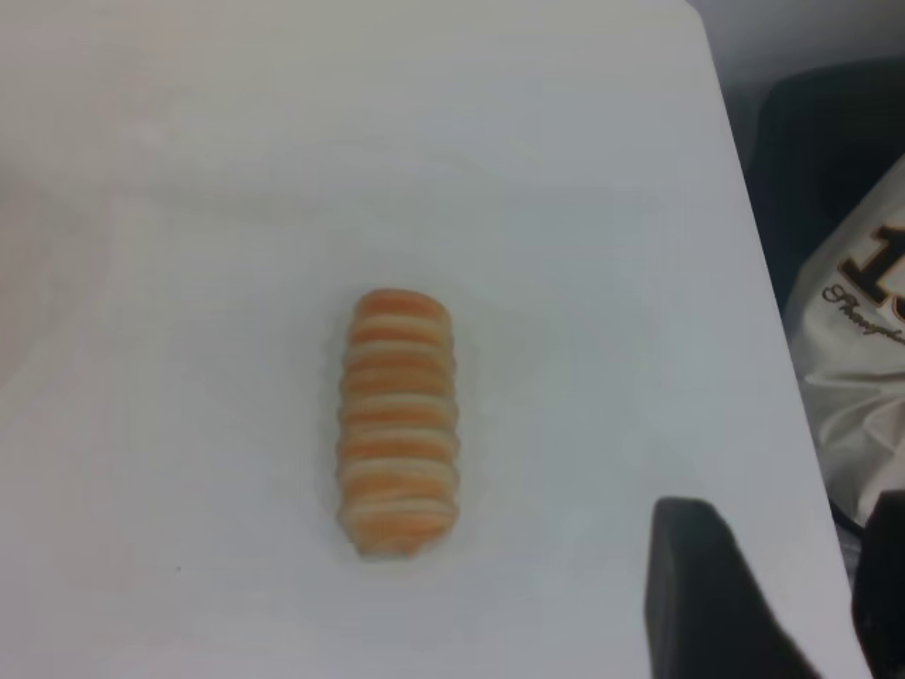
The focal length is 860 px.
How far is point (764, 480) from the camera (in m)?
0.486
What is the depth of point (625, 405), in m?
0.496
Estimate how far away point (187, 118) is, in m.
0.545
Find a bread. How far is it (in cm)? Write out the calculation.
Location: (398, 451)
Endpoints: (398, 290), (398, 555)
Apparent size = 555 - 290 = 265 px
Actual size ≈ 13.9 cm
Depth = focal length · actual size / apparent size = 860 · 13.9 / 265 = 45.1 cm
